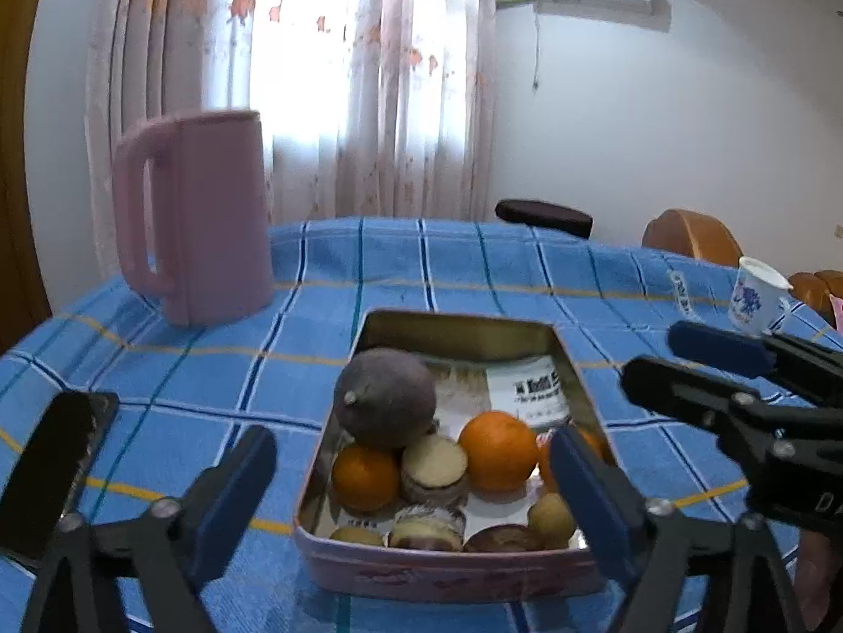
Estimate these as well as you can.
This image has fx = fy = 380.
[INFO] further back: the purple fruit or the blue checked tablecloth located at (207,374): blue checked tablecloth
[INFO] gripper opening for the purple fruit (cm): 4.9
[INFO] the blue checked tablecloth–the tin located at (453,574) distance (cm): 23.9
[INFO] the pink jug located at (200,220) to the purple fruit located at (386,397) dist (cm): 26.7
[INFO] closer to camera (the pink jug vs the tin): tin
